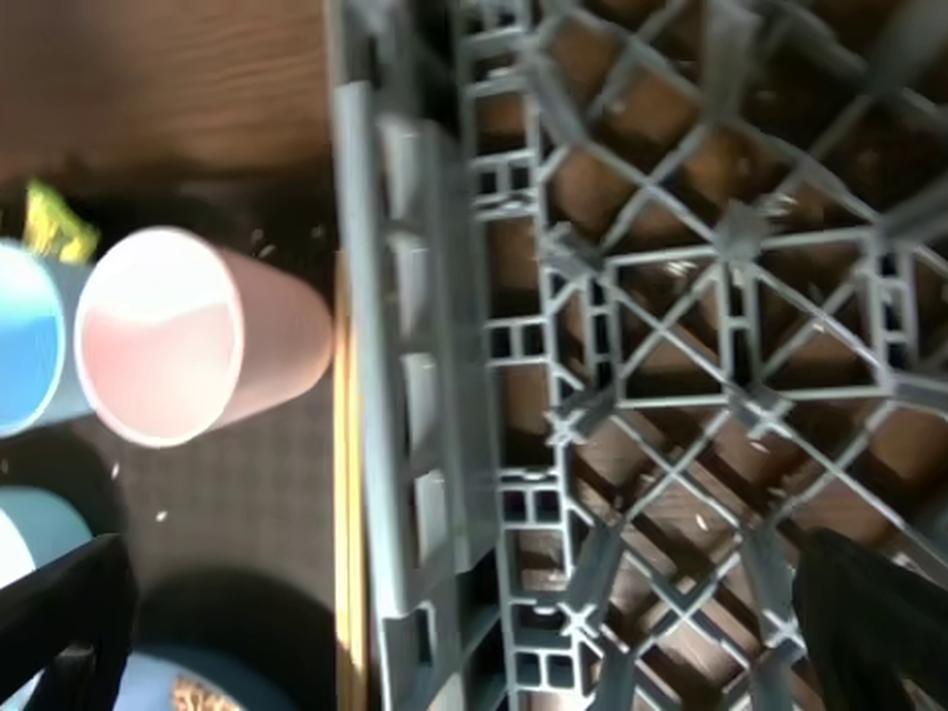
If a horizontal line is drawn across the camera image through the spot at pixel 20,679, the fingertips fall above it.
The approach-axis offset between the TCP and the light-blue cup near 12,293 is 19.0 cm.
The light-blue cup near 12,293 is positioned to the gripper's left.
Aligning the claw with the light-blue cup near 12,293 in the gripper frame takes 20.1 cm left and 2.1 cm down.
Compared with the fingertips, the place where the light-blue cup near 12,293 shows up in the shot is higher.
